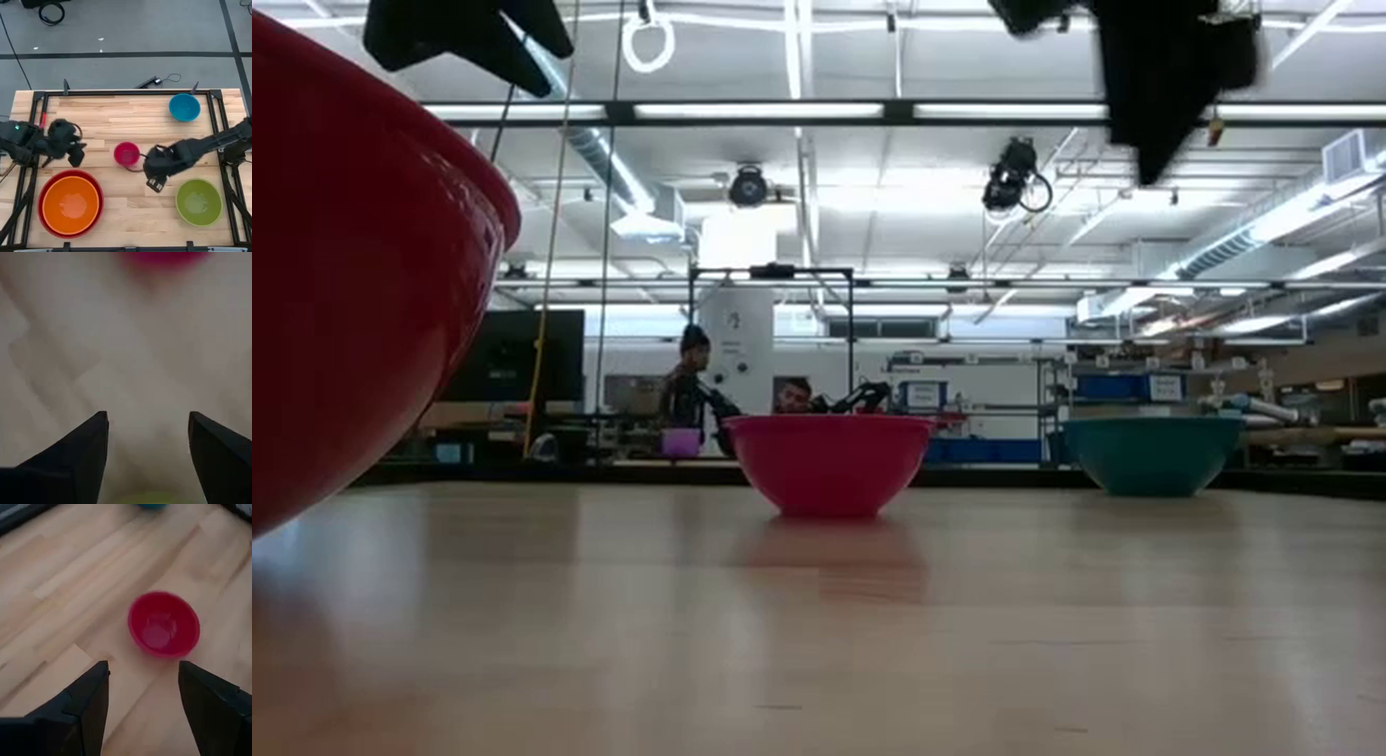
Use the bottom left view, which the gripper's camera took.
Query: How far are the tips of the gripper jaws from the pink bowl @ (x=164, y=625)? Tell me briefly.
Result: From the end effector fingertips to the pink bowl @ (x=164, y=625) it is 29.4 centimetres.
